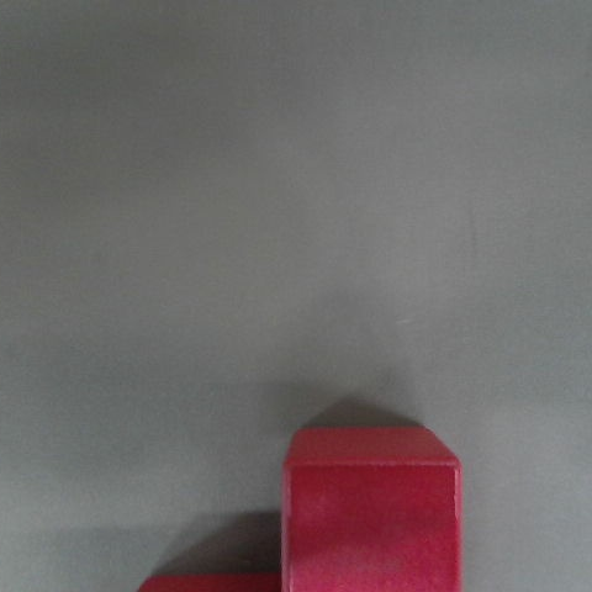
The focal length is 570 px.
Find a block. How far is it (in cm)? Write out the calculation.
Pixel: (371, 493)
Endpoints: (283, 509), (460, 509)
Size in pixels = 460 - 283 = 177 px
Physical size ≈ 4.8 cm
Distance = focal length · physical size / size in pixels = 570 · 4.8 / 177 = 15.5 cm
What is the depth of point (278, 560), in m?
0.205
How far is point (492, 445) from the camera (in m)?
0.210
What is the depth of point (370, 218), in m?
0.212
